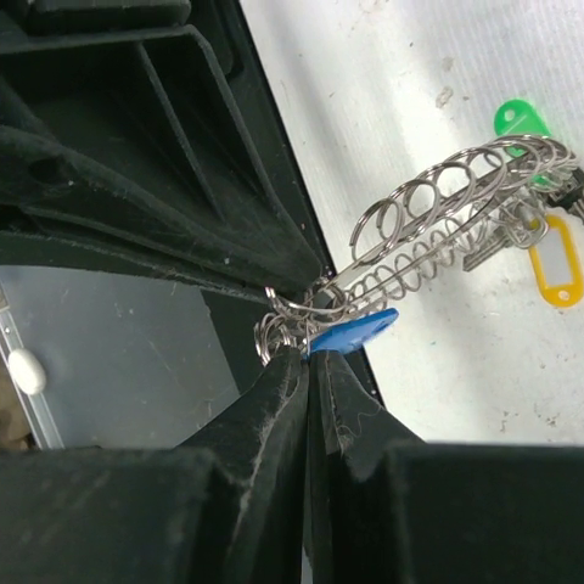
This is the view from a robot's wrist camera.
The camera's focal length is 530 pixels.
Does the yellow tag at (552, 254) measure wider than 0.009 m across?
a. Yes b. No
a
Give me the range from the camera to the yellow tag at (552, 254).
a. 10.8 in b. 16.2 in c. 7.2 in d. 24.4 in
a
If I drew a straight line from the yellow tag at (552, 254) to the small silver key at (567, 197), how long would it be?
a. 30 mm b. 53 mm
a
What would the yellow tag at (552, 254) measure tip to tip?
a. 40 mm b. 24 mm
a
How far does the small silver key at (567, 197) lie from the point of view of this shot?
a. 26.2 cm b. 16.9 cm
a
